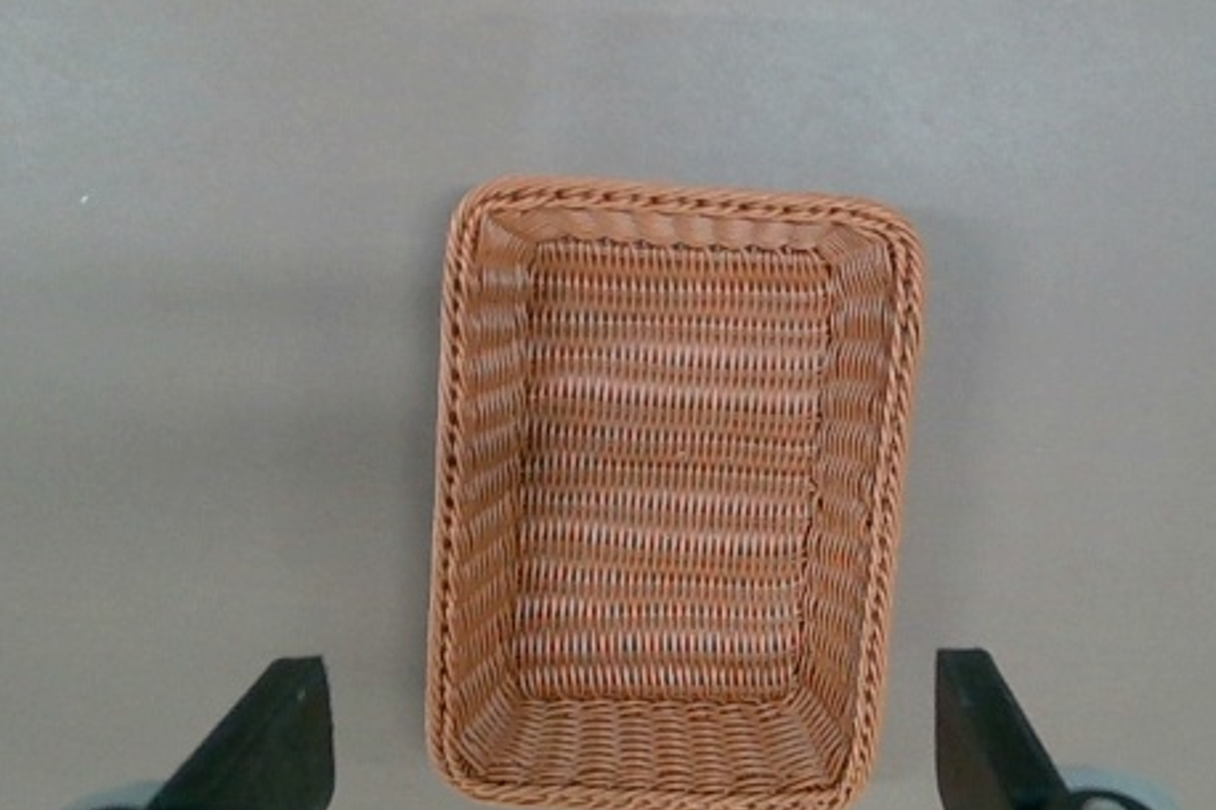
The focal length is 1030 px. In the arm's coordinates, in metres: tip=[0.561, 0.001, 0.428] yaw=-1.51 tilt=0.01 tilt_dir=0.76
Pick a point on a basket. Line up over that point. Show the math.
Basket: at (681, 365)
Going straight down, the gripper lands at: (682, 322)
Error right in the picture ≈ -0.001 m
Error up in the picture ≈ -0.024 m
Picture right, in the arm's axes = (cos(yaw), sin(yaw)) = (cos(-1.51), sin(-1.51)) = (0.061, -0.998)
Picture up, in the arm's axes = (-sin(yaw), cos(yaw)) = (0.998, 0.061)
Move = error right × picture right + error up × picture up = -0.001 × (0.061, -0.998) + (-0.024) × (0.998, 0.061) = (-0.024, 0.000) m
New position = tip + move = (0.561, 0.001) + (-0.024, 0.000) = (0.537, 0.001) m
Distance to move = √((-0.024)² + 0.000²) = 0.024 m
Already lined up (within 0.02 m)? 0.024 ≥ 0.02, so no
